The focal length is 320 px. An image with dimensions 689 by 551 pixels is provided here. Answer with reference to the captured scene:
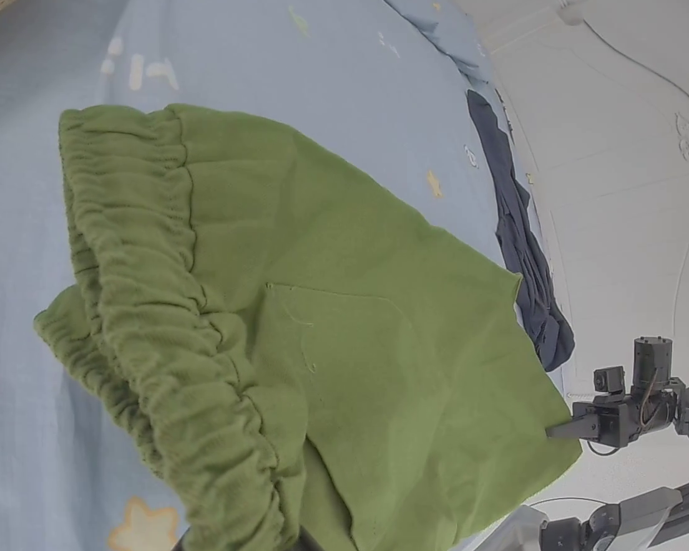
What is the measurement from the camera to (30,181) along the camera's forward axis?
0.10 meters

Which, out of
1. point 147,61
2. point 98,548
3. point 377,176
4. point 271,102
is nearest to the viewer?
point 98,548

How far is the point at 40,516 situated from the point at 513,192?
82.8 centimetres

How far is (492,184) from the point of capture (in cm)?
64.7

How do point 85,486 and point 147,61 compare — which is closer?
point 85,486

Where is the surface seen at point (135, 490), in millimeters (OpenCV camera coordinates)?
(-84, 89, 95)

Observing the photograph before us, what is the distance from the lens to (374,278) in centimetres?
21.5

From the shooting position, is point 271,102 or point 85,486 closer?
point 85,486

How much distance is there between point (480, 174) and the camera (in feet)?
1.93

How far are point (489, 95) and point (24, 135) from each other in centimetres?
119.5

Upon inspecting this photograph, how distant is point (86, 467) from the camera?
0.08 metres

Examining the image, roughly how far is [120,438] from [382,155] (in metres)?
0.32

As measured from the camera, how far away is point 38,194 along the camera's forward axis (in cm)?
9.9

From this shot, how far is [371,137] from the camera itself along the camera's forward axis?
318 mm

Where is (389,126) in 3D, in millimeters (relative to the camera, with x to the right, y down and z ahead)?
(54, -163, 359)

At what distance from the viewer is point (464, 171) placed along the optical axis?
51.8 centimetres

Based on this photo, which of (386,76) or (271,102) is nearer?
(271,102)

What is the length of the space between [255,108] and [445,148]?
34.2 cm

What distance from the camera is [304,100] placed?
0.844 ft

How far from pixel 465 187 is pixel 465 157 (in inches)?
3.23

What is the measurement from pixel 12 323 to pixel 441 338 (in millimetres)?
284

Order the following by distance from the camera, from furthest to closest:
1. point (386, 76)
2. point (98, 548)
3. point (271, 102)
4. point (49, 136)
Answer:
point (386, 76) → point (271, 102) → point (49, 136) → point (98, 548)

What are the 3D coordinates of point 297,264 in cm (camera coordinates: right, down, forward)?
(-2.4, -0.6, 16.6)
